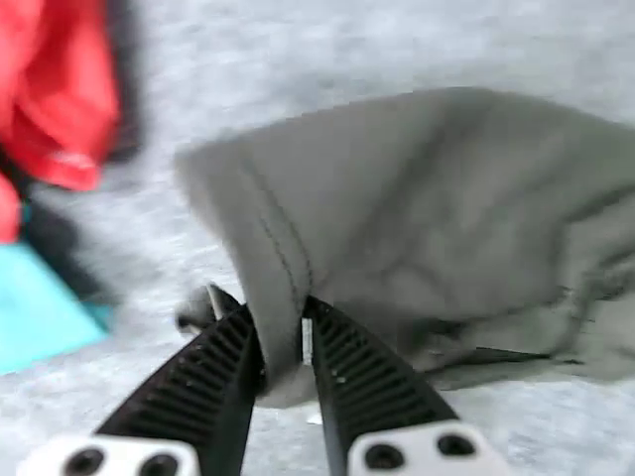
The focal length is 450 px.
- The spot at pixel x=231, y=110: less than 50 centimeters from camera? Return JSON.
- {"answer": true}
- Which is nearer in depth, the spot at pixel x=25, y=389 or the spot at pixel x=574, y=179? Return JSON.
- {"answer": "spot at pixel x=574, y=179"}
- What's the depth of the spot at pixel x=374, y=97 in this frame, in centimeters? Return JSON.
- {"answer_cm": 19.3}
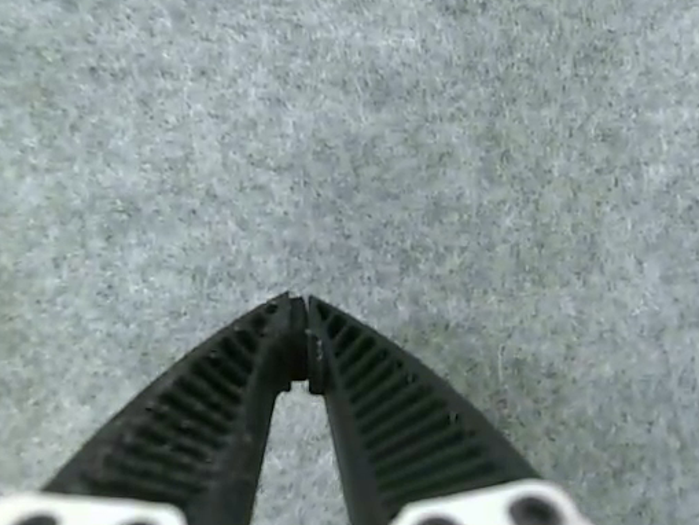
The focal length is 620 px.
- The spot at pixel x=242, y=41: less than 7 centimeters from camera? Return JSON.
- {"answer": false}
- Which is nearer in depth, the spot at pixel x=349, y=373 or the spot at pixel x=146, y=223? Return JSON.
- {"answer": "spot at pixel x=349, y=373"}
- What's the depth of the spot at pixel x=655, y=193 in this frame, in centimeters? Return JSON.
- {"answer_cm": 16.9}
